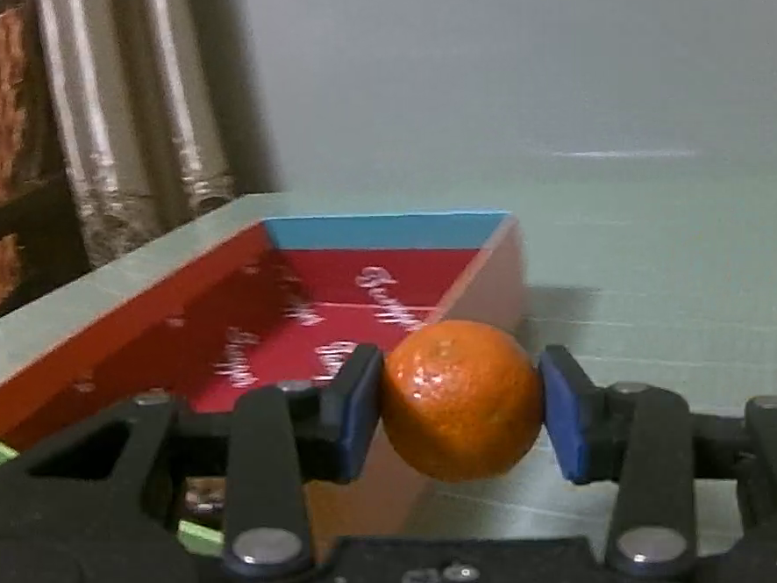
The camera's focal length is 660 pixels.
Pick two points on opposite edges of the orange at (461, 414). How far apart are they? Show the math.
Physical span ≈ 3.3 cm
Opposite edges: (461, 320), (461, 480)
Span in pixels = 480 - 320 = 160 px
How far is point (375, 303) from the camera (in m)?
0.40
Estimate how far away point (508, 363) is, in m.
0.13
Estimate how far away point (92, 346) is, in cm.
28.1
